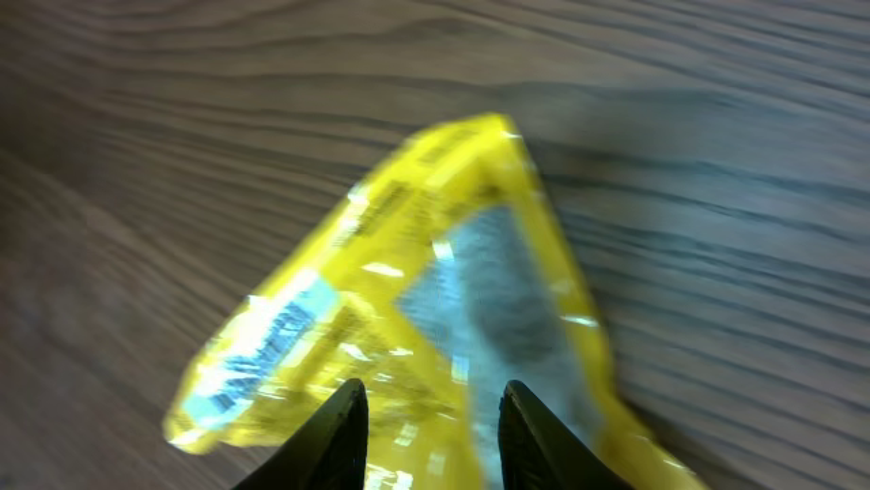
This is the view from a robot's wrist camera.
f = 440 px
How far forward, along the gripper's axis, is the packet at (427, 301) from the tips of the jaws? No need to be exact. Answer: 4 cm
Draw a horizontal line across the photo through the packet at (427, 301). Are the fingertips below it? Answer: yes
